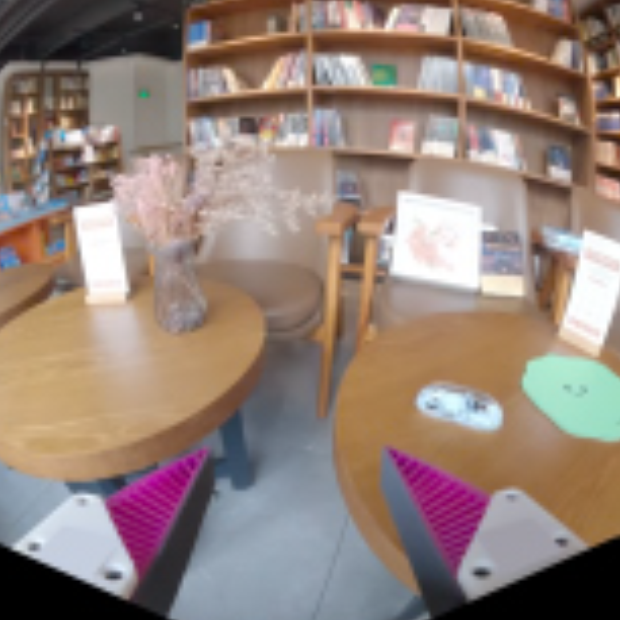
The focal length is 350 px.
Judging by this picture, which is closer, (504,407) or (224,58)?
(504,407)

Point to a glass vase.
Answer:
(180, 281)

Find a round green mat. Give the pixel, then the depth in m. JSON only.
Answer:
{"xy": [581, 395], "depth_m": 0.412}

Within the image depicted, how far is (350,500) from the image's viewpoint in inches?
12.91

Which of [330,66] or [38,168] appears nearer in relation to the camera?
[330,66]

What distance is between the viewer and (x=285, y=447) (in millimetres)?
1023

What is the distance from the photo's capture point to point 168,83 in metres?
5.199

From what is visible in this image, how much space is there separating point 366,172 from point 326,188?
1.118 m

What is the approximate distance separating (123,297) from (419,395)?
61.9cm

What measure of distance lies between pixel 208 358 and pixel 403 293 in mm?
654

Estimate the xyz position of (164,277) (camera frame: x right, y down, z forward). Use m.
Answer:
(-0.236, -0.054, 0.542)

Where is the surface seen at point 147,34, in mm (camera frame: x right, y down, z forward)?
(-2485, -4357, 3775)

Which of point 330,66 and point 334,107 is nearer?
point 330,66

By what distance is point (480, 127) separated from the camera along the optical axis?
5.427ft

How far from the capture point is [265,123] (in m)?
2.066

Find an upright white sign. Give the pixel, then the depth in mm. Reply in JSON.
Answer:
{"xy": [593, 289], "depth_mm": 507}

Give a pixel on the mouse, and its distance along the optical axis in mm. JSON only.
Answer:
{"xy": [459, 403], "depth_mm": 401}

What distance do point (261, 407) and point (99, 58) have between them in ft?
20.047

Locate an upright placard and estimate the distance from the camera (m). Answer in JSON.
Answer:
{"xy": [103, 253], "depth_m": 0.656}

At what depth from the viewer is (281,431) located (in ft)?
3.562

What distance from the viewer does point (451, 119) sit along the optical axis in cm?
168.6

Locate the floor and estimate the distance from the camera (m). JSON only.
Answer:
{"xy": [285, 536], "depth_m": 0.742}

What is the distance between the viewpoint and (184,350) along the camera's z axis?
0.526 m
